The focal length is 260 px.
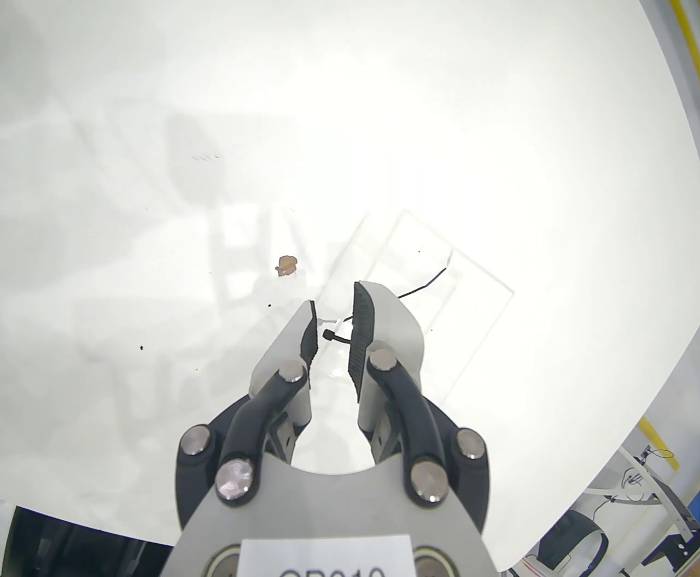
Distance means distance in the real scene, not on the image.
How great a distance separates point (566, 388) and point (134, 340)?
402 mm

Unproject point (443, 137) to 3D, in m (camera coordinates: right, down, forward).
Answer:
(0.068, -0.096, 0.178)

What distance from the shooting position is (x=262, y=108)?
0.472 feet

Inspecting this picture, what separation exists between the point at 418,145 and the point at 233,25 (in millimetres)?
122

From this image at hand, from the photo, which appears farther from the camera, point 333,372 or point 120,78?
point 333,372

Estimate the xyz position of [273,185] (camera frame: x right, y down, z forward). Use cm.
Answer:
(-4.0, -5.5, 15.5)

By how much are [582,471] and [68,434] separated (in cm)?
56.7

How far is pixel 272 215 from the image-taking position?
15.8cm

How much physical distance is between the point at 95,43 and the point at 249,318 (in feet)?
0.518

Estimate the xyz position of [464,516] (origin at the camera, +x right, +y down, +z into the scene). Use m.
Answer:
(0.026, 0.050, 0.054)

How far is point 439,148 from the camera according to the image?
0.589 feet

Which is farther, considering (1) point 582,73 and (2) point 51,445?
(1) point 582,73

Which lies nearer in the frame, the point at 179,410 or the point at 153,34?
the point at 153,34

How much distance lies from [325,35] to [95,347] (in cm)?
21.5

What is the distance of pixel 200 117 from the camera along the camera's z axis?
136mm

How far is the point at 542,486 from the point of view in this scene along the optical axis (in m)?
0.322

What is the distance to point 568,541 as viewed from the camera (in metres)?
1.499

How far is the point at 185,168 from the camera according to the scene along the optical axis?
14.0cm

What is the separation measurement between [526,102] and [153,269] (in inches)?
10.87

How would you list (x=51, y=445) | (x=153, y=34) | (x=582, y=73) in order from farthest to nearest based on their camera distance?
(x=582, y=73)
(x=51, y=445)
(x=153, y=34)

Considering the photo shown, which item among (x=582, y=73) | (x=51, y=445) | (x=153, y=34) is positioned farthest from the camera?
(x=582, y=73)

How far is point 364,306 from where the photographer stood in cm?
10.8

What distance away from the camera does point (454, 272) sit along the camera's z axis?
20.7 centimetres
